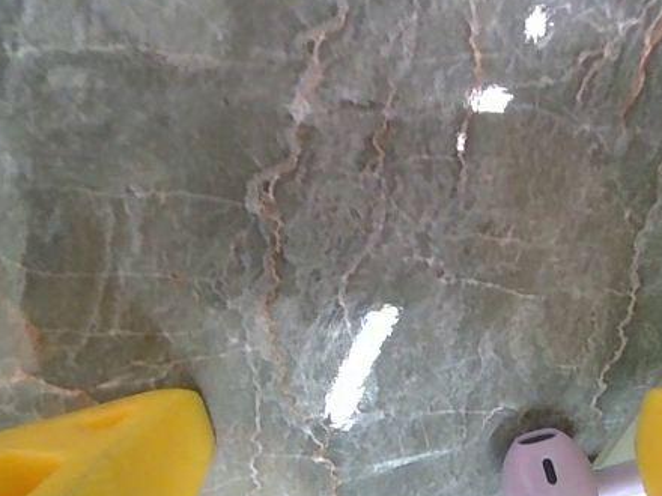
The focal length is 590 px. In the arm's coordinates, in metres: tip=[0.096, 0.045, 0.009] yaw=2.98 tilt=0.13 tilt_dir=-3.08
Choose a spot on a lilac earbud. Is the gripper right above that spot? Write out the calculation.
Lilac earbud: pixel (549, 486)
Where the gripper would land: (416, 409)
Gap right in the picture ≈ 0.021 m
Gap up in the picture ≈ -0.012 m
Picture right, in the arm's axes = (cos(yaw), sin(yaw)) = (cos(2.98), sin(2.98)) = (-0.987, 0.161)
Picture up, in the arm's axes = (-sin(yaw), cos(yaw)) = (-0.161, -0.987)
Move = gap right · picture right + gap up · picture up = 0.021 · (-0.987, 0.161) + (-0.012) · (-0.161, -0.987) = (-0.019, 0.015) m
Goal = tip + move = (0.096, 0.045) + (-0.019, 0.015) = (0.077, 0.060) m
Distance to move = √((-0.019)² + 0.015²) = 0.024 m
Lined up (within 0.02 m)? 0.024 ≥ 0.02, so no
